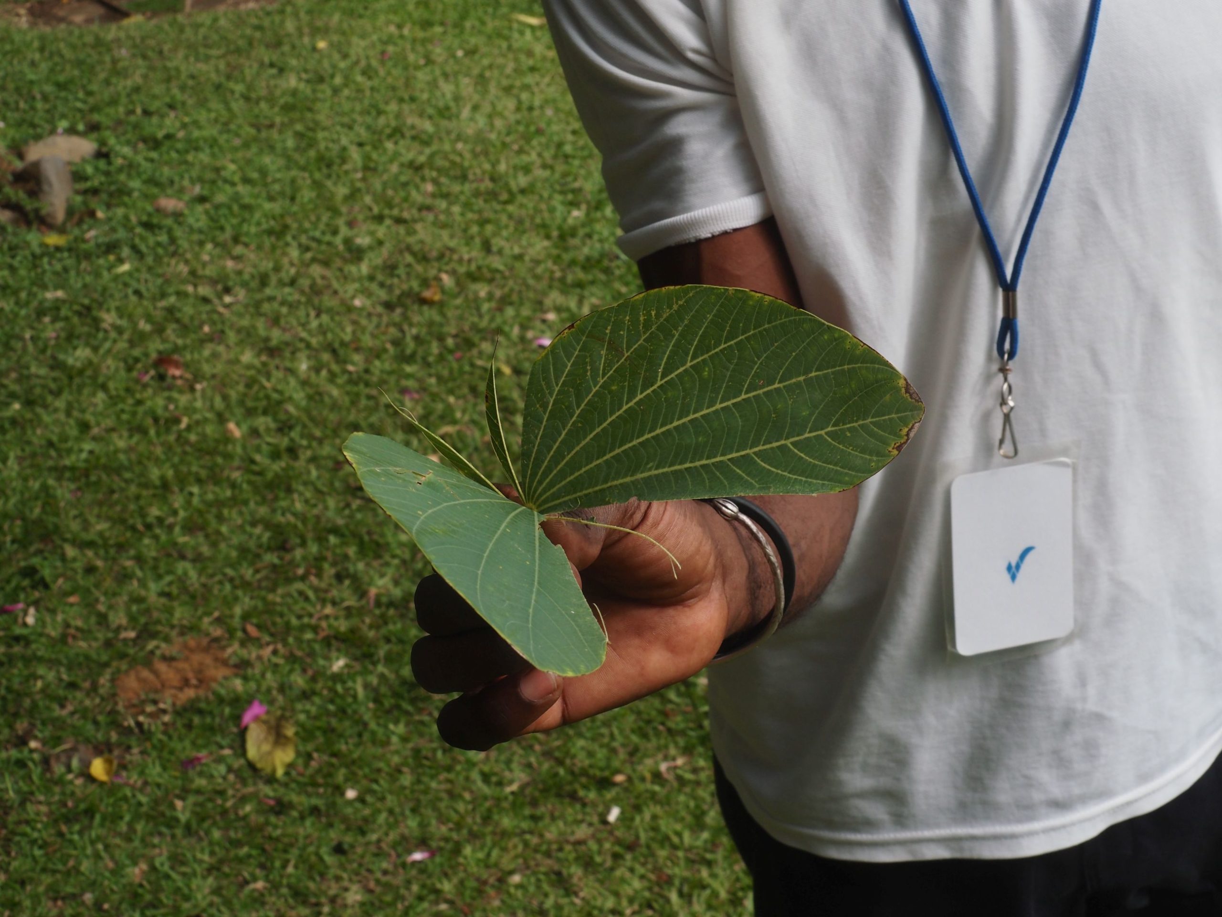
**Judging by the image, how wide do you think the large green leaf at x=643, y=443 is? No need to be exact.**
The large green leaf at x=643, y=443: about 13 centimeters.

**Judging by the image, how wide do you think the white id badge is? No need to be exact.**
The white id badge: about 6 centimeters.

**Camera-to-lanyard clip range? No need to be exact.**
It's 81 centimeters away.

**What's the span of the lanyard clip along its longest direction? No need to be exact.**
Roughly 5 centimeters at its longest.

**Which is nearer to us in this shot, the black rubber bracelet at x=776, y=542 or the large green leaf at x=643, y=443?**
The large green leaf is closer to the camera.

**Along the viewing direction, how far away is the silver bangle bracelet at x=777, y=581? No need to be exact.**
Its depth is about 77 centimeters.

